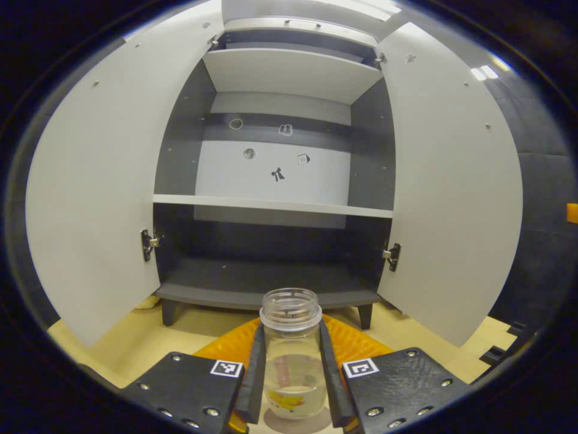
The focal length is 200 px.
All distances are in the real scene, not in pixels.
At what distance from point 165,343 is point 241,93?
891 mm

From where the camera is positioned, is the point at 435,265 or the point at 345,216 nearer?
the point at 435,265

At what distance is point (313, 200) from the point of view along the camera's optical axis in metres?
0.652

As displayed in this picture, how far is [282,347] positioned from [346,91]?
2.451ft

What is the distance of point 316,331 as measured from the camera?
104mm

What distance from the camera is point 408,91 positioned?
0.278 metres

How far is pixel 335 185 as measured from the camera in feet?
2.145

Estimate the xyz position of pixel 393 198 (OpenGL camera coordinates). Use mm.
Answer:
(233, 49, -383)

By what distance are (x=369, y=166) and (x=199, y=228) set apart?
54.9 centimetres

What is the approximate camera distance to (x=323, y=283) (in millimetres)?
438

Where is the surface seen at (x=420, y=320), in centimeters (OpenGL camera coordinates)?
(22.4, -19.9, -22.6)

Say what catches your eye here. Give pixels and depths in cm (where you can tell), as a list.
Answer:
- cabinet (274,208): 30.3 cm
- coaster (292,423)

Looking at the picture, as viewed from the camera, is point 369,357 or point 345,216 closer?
point 369,357

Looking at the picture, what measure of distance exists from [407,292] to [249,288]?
32.8 centimetres

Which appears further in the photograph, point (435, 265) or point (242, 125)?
point (242, 125)

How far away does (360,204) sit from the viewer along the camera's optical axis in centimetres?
55.0

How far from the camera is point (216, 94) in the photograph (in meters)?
0.542

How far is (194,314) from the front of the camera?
417 mm
